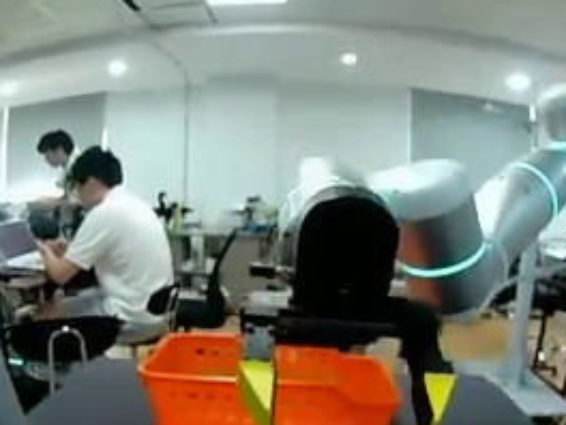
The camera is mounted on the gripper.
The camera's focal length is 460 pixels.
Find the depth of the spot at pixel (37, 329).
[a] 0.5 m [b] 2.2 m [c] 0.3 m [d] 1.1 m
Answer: d
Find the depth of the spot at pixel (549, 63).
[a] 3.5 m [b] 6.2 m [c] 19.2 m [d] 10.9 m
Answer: a
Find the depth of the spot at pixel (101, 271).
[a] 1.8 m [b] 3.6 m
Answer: a
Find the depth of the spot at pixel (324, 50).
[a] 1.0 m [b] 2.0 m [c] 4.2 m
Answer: c
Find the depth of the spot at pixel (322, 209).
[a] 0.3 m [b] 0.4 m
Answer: a
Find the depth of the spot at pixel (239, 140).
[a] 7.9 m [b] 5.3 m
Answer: b
